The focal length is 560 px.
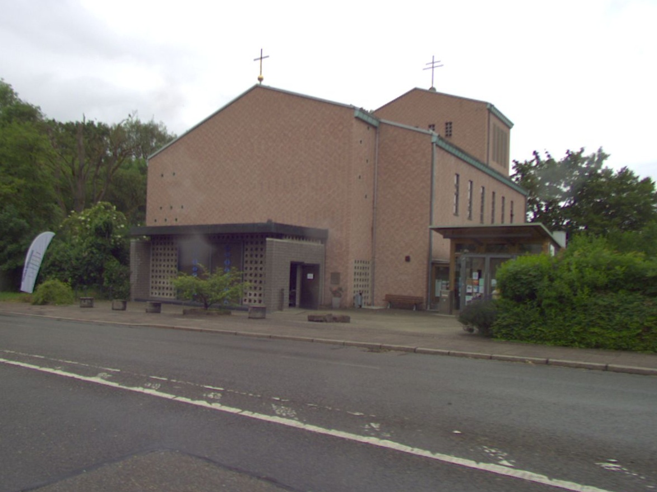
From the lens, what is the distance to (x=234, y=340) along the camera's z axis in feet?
44.7

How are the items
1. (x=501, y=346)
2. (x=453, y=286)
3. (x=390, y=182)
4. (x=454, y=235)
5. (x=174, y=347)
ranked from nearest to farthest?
(x=174, y=347) → (x=501, y=346) → (x=454, y=235) → (x=453, y=286) → (x=390, y=182)

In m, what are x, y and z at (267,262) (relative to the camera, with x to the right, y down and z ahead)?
(-2.75, 0.71, 24.64)

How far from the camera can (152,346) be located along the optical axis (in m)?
11.0

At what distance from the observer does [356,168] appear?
1133 inches

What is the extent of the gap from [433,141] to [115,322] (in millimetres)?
18258

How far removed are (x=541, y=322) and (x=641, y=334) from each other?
188cm

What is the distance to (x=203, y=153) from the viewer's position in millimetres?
33340

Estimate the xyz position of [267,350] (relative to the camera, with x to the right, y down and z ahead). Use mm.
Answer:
(-1267, 2068, 11334)

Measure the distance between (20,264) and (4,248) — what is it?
6.54 feet

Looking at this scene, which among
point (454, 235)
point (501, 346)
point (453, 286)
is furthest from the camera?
point (453, 286)

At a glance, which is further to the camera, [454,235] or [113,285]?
[113,285]

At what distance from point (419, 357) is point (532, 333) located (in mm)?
4036

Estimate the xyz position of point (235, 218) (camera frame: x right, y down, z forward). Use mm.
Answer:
(-5340, -1577, 31802)

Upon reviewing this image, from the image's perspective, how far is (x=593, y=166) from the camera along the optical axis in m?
57.7

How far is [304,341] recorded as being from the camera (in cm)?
1385

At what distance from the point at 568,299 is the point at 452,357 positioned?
3817 mm

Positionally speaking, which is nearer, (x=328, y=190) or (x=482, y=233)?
(x=482, y=233)

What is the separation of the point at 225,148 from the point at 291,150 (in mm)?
4729

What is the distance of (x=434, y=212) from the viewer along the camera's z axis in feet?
97.3

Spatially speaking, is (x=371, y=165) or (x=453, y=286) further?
(x=371, y=165)

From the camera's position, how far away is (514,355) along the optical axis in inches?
449

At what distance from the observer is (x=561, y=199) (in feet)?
189
